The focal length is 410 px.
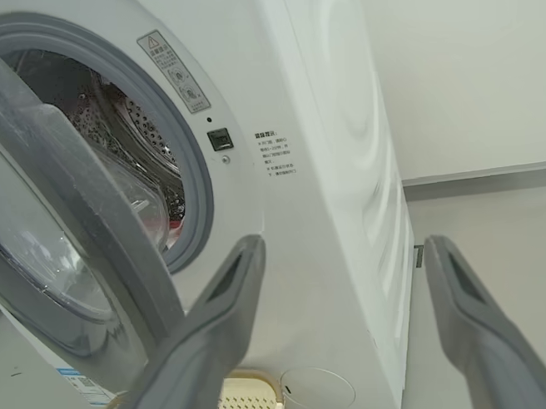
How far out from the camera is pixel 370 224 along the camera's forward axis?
21.72 inches

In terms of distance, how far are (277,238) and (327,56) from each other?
213 millimetres

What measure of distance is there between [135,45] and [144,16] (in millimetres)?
28

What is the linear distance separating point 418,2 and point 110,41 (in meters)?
0.687

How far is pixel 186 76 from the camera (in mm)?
389

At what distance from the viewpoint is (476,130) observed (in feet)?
2.959

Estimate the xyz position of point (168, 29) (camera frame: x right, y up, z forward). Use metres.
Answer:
(-0.085, 0.145, 0.367)

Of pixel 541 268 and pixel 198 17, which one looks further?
pixel 541 268

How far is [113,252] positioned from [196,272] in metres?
0.254

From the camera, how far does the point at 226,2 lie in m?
0.340

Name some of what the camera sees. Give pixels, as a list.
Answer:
- porthole (131,137)

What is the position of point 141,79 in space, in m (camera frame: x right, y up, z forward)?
(-0.118, 0.114, 0.405)

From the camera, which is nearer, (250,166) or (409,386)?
(250,166)

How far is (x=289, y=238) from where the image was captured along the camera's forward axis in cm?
43.9

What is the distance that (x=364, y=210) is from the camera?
0.525 metres

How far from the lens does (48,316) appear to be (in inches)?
22.39

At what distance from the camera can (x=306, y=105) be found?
15.25 inches

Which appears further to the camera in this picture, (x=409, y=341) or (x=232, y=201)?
(x=409, y=341)
